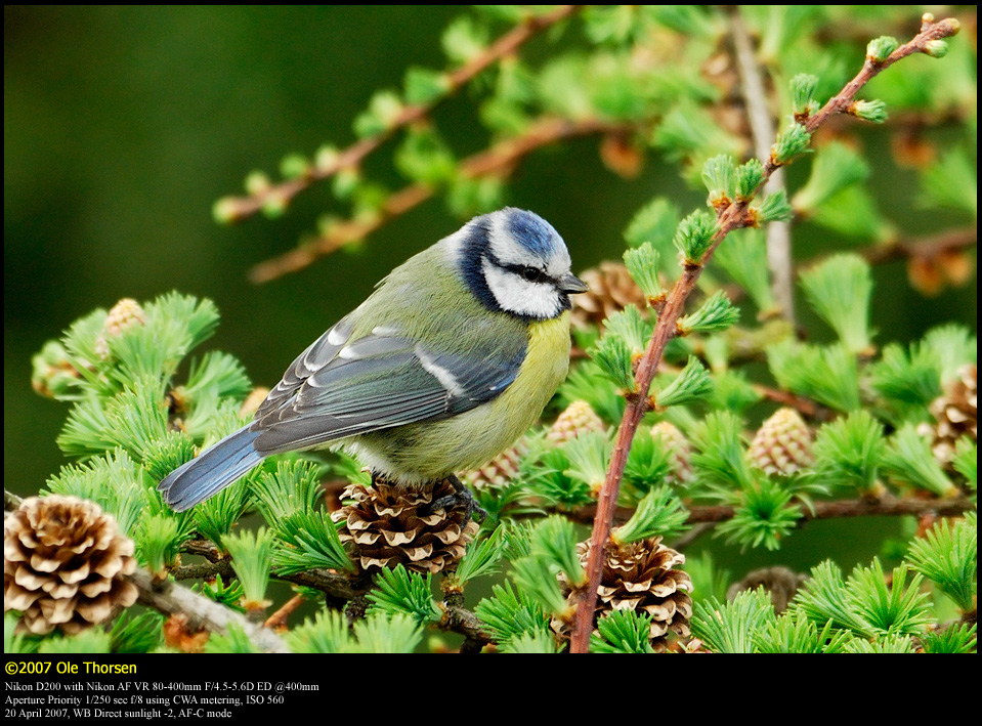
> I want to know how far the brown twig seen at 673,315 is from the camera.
0.301 metres
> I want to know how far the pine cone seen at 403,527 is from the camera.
0.333 metres
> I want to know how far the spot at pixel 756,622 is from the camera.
0.309 metres
